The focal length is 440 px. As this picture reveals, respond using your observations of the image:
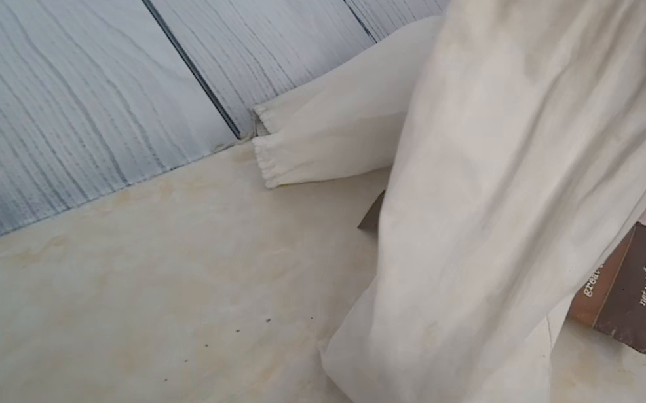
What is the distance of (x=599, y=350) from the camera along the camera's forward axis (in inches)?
11.85

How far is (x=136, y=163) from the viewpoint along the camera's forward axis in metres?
0.489

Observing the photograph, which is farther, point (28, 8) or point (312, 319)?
point (28, 8)

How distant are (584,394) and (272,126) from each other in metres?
0.349

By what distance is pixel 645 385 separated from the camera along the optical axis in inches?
10.91

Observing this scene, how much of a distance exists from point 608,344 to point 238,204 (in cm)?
34.7

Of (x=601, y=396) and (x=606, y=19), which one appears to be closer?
(x=606, y=19)

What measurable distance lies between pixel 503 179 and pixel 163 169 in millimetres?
389

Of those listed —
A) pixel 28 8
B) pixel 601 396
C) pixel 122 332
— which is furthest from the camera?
pixel 28 8

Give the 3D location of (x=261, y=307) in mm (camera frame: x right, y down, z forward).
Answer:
(-44, 79, 363)

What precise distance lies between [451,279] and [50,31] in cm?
36.7

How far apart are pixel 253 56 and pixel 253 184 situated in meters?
0.127

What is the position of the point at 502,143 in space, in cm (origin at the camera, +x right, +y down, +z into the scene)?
(7.8, -2.4, 18.3)

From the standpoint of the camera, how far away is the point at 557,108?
17.2cm

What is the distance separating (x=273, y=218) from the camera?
0.428 metres

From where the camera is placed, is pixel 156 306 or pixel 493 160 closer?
pixel 493 160

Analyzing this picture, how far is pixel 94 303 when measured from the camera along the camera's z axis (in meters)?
0.382

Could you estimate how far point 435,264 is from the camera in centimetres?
20.9

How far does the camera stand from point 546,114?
17.4 centimetres

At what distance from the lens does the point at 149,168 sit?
19.51 inches

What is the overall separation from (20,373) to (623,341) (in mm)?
419

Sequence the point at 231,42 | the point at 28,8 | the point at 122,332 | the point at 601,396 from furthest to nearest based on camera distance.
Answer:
the point at 231,42
the point at 28,8
the point at 122,332
the point at 601,396

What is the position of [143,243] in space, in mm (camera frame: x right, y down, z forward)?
(-138, 37, 420)
